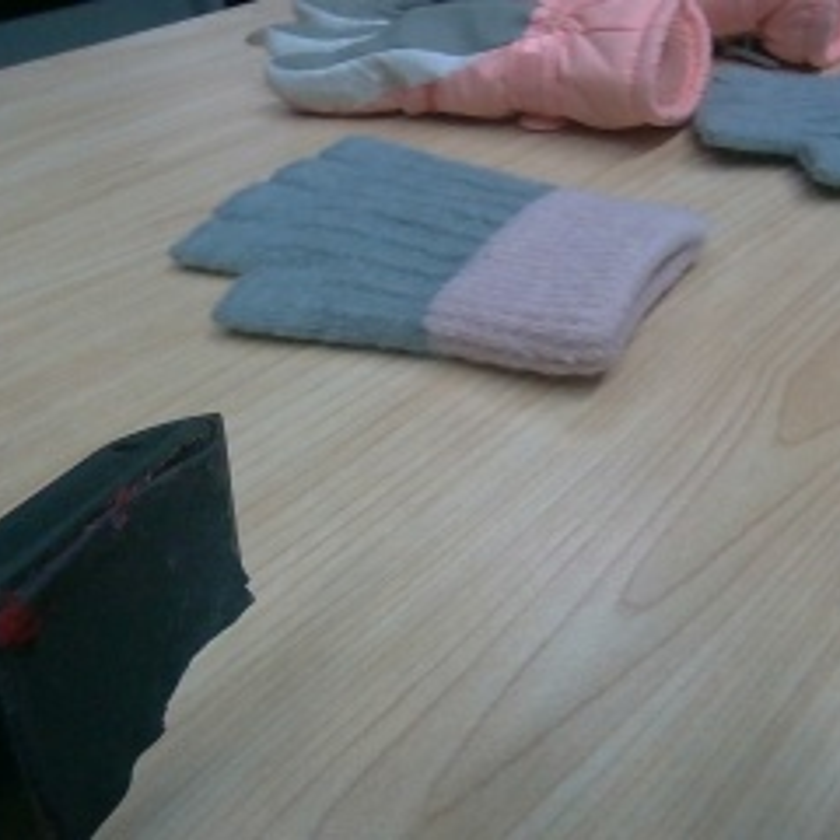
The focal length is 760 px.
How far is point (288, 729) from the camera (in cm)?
13.1
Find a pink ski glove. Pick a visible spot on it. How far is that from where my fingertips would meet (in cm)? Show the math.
Where the fingertips would meet: at (600, 471), depth ~ 11.4 cm
Pink ski glove: at (593, 61), depth ~ 28.2 cm
Forward = object depth - fingertip depth = 28.2 - 11.4 = 16.8 cm
Right of the fingertips ~ 1.2 cm
Down from the fingertips ~ -14.1 cm
Straight-line distance = sqrt(forward**2 + right**2 + down**2) = sqrt(16.8**2 + 1.2**2 + (-14.1)**2) = 22.0 cm
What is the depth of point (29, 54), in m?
1.343
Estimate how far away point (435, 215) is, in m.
0.242
